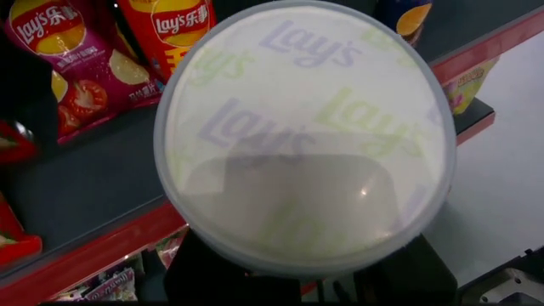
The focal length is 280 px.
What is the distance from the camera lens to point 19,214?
312 mm

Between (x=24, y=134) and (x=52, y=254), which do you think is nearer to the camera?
(x=52, y=254)

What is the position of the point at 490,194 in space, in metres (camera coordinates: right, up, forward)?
(1.010, -0.175, 1.262)

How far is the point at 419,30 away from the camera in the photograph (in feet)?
1.229

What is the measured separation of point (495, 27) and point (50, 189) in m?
0.674

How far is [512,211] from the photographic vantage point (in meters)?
1.226

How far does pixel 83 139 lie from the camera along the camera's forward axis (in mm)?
374

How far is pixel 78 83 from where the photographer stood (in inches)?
13.41

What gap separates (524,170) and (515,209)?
0.237 m

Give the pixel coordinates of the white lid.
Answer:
(307,135)

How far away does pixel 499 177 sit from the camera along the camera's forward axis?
4.292 ft

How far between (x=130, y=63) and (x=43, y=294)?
0.285 metres

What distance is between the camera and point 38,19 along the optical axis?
0.317m

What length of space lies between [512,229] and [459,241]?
0.253 meters

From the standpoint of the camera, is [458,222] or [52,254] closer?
[52,254]

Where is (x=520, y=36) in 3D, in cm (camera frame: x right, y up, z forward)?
(41.5, 19.8, 45.6)

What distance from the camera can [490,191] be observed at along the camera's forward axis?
1.270 metres
